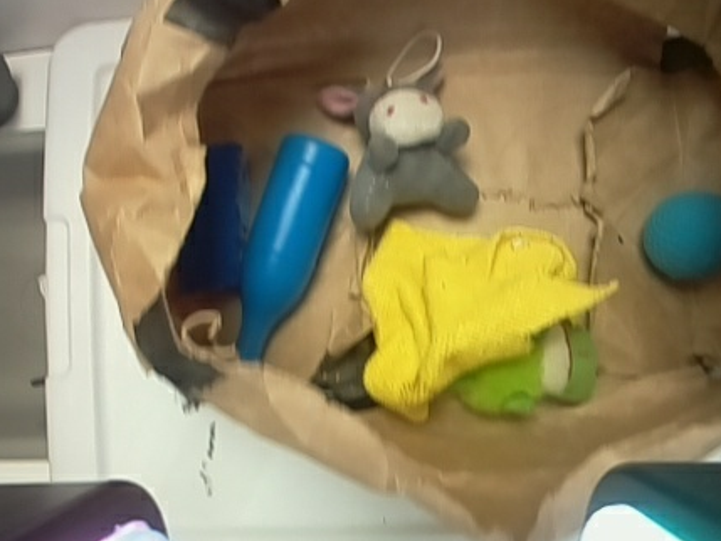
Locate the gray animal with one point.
(407,153)
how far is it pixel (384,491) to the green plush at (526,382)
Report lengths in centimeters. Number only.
10.8
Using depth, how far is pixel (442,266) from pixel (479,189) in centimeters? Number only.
6.1
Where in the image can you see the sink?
Not found.
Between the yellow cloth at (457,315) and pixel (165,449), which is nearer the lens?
yellow cloth at (457,315)
